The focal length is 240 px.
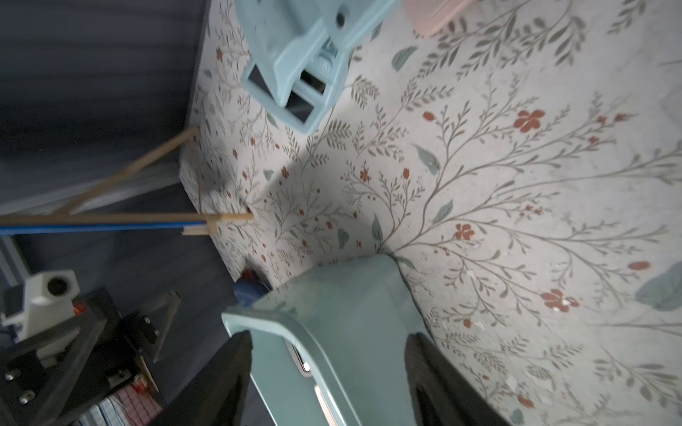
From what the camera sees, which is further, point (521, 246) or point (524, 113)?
point (521, 246)

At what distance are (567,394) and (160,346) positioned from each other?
0.413m

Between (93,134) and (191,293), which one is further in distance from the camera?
(191,293)

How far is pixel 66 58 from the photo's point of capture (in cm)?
33.5

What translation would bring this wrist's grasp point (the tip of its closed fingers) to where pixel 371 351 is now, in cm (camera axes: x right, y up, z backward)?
(3.2, -5.7, -9.8)

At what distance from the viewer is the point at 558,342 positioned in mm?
190

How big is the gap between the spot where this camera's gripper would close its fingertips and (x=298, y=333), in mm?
78

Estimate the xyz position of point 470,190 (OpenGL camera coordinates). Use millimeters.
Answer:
(114, 14, -195)

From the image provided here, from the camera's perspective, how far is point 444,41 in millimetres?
171

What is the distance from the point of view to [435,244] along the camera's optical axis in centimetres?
23.3

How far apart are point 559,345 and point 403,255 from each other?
5.39 inches

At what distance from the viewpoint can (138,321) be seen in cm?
29.6

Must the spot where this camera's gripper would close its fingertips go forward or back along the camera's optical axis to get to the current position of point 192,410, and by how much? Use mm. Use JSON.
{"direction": "back", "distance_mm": 36}

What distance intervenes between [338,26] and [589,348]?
0.284 metres

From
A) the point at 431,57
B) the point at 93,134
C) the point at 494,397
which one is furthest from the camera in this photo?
the point at 93,134

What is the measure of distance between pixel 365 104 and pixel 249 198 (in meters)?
0.313

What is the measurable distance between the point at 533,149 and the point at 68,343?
399 millimetres

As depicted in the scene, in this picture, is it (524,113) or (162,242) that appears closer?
(524,113)

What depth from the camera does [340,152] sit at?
27.3cm

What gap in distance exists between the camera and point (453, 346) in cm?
26.1

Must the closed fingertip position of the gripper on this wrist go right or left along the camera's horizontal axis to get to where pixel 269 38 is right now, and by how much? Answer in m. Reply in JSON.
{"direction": "left", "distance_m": 0.052}

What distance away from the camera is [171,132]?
60.9 cm

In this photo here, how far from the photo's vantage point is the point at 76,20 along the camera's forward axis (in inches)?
11.90

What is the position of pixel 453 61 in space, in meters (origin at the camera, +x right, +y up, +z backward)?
(0.089, 0.099, -0.172)

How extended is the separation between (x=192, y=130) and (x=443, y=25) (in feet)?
1.647

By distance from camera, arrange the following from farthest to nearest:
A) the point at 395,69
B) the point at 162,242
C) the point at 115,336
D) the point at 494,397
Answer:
the point at 162,242, the point at 115,336, the point at 494,397, the point at 395,69

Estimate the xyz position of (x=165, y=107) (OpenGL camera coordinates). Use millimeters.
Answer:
(-360, 207, -523)
